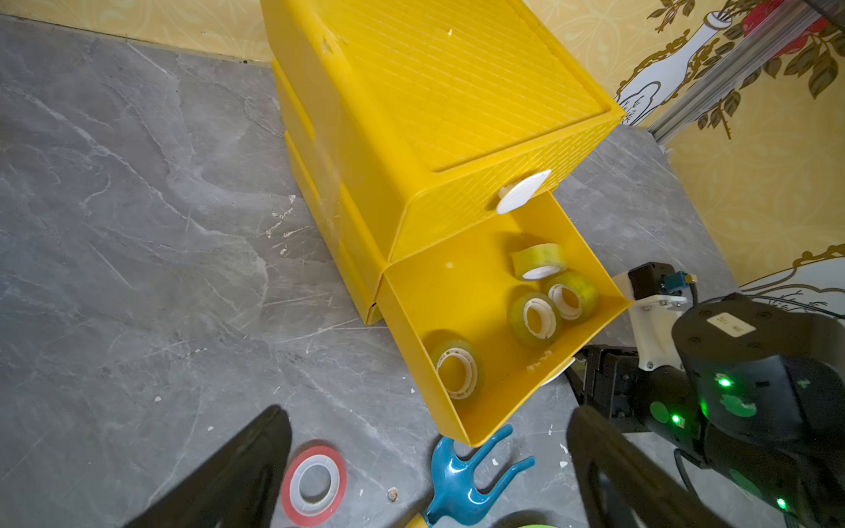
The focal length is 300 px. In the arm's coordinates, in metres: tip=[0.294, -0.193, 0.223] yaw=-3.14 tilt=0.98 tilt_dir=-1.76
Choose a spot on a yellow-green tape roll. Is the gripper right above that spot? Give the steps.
Yellow-green tape roll: at (538, 261)
Where the gripper would land: (362, 422)
Error right in the image ≈ 0.141 m
Error up in the image ≈ 0.128 m
Image right, in the arm's axes = (cos(yaw), sin(yaw)) = (cos(-3.14), sin(-3.14)) = (-1.000, -0.002)
Image up, in the arm's axes = (-sin(yaw), cos(yaw)) = (0.002, -1.000)
Move = error right · image right + error up · image up = 0.141 · (-1.000, -0.002) + 0.128 · (0.002, -1.000) = (-0.141, -0.128) m
Target = tip + move = (0.294, -0.193) + (-0.141, -0.128) = (0.153, -0.321) m
Distance to move = √((-0.141)² + (-0.128)²) = 0.190 m
Lined up (within 0.02 m)? 0.190 ≥ 0.02, so no
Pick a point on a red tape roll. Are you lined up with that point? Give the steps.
Red tape roll: at (309, 459)
Where the gripper would land: (362, 422)
Error right in the image ≈ -0.044 m
Error up in the image ≈ -0.026 m
Image right, in the arm's axes = (cos(yaw), sin(yaw)) = (cos(-3.14), sin(-3.14)) = (-1.000, -0.002)
Image up, in the arm's axes = (-sin(yaw), cos(yaw)) = (0.002, -1.000)
Move = error right · image right + error up · image up = -0.044 · (-1.000, -0.002) + (-0.026) · (0.002, -1.000) = (0.044, 0.026) m
Target = tip + move = (0.294, -0.193) + (0.044, 0.026) = (0.338, -0.167) m
Distance to move = √(0.044² + 0.026²) = 0.051 m
Lined up (within 0.02 m)? 0.051 ≥ 0.02, so no
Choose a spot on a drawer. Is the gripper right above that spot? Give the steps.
Drawer: at (447, 294)
Where the gripper would land: (362, 422)
Error right in the image ≈ 0.062 m
Error up in the image ≈ 0.102 m
Image right, in the arm's axes = (cos(yaw), sin(yaw)) = (cos(-3.14), sin(-3.14)) = (-1.000, -0.002)
Image up, in the arm's axes = (-sin(yaw), cos(yaw)) = (0.002, -1.000)
Move = error right · image right + error up · image up = 0.062 · (-1.000, -0.002) + 0.102 · (0.002, -1.000) = (-0.062, -0.102) m
Target = tip + move = (0.294, -0.193) + (-0.062, -0.102) = (0.232, -0.295) m
Distance to move = √((-0.062)² + (-0.102)²) = 0.119 m
Lined up (within 0.02 m)? 0.119 ≥ 0.02, so no
